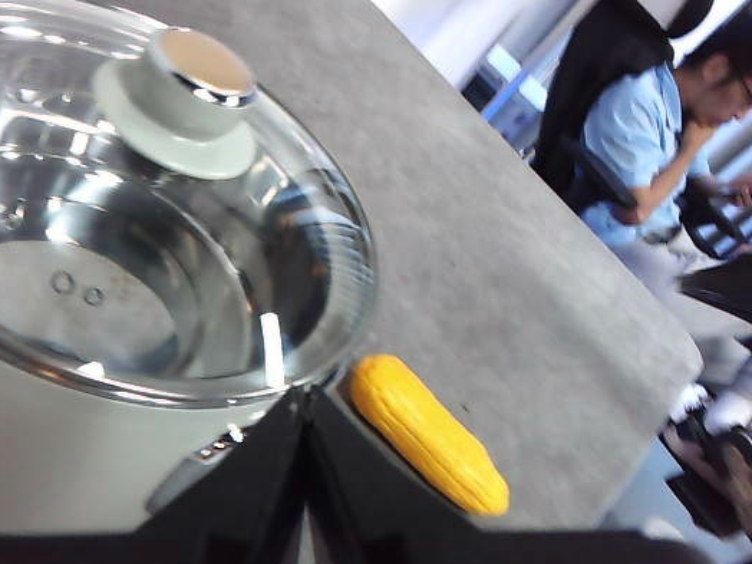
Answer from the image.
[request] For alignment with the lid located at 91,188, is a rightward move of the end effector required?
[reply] no
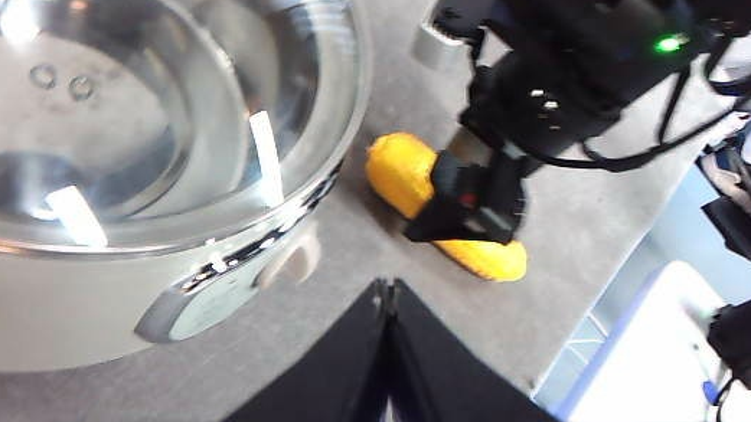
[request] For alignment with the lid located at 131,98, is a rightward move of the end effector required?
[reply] no
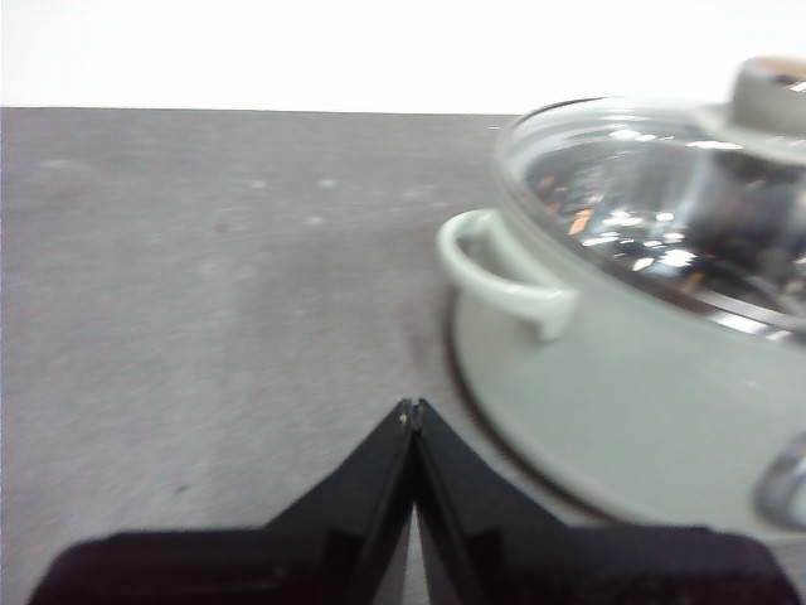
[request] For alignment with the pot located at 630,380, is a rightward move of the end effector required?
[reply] yes
